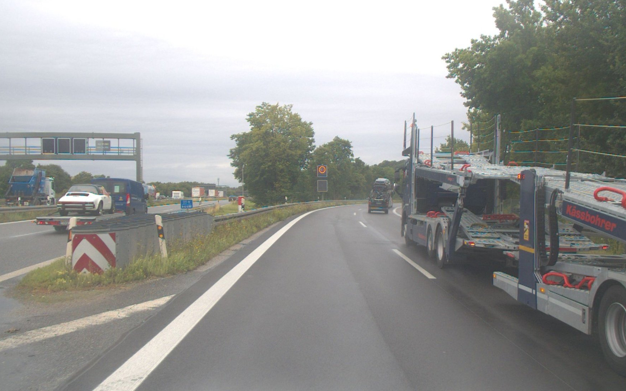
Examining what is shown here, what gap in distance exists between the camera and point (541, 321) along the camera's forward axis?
289 inches

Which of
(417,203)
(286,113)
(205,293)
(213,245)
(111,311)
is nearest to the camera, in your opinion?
(111,311)

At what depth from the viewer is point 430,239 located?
13952mm

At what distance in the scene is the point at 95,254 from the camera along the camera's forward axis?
9.72 m

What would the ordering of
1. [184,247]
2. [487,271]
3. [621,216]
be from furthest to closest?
1. [184,247]
2. [487,271]
3. [621,216]

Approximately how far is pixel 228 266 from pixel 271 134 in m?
44.1

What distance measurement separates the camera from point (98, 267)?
9723 millimetres

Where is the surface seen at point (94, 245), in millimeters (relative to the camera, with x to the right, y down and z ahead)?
(-3688, 803, 9696)

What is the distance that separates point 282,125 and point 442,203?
34.7 m

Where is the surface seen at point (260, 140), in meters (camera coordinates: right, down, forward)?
(-4.59, -4.58, 49.77)

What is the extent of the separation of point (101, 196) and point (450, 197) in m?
15.1

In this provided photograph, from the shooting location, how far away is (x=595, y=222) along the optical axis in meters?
5.84

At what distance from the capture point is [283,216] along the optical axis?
3219cm

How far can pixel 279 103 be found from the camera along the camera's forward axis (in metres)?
50.0

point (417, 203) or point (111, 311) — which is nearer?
point (111, 311)

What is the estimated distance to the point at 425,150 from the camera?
724 inches

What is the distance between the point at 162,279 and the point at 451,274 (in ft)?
18.3

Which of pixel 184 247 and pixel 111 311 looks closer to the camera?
pixel 111 311

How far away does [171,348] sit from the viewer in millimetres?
5697

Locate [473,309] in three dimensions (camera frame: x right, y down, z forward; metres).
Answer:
(2.24, 1.51, 8.02)

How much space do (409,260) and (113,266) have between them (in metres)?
7.28

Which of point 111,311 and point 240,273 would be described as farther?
point 240,273

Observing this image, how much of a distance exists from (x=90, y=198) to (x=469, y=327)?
1906 cm
